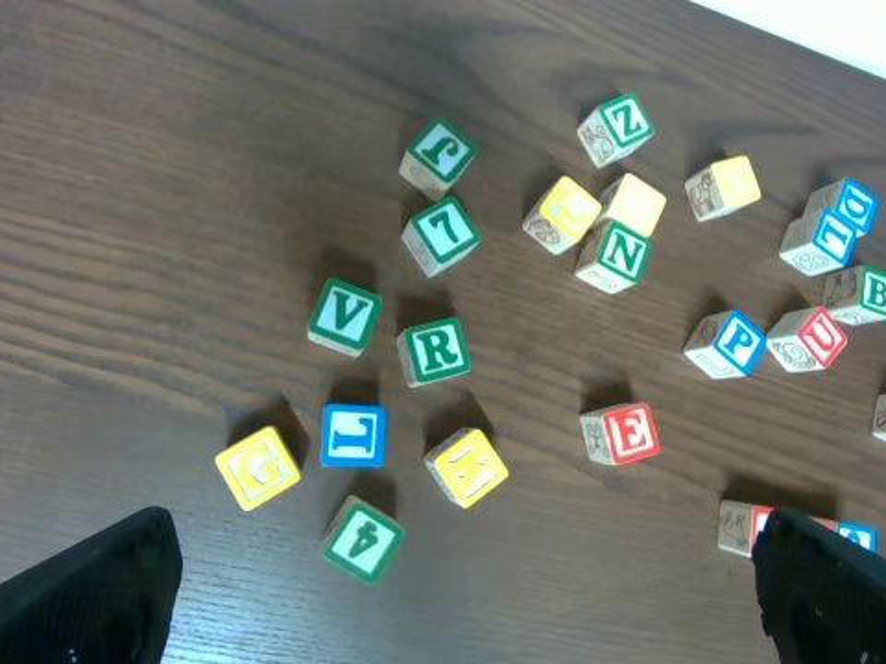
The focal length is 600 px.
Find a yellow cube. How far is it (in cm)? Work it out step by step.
Pixel: (464, 463)
Opposite edges: (440, 484), (494, 448)
Size in the image = √((494 − 440)² + (484 − 448)²) = 65 px
True size ≈ 3.3 cm
Distance = focal length × true size ÷ size in the image = 600 × 3.3 ÷ 65 = 30.5 cm
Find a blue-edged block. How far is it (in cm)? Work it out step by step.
Pixel: (353, 423)
Opposite edges: (354, 404), (354, 467)
Size in the image = 467 − 404 = 63 px
True size ≈ 3.1 cm
Distance = focal length × true size ÷ size in the image = 600 × 3.1 ÷ 63 = 29.5 cm
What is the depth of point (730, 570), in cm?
37.0
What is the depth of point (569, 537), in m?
0.348
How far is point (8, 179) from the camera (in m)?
0.301
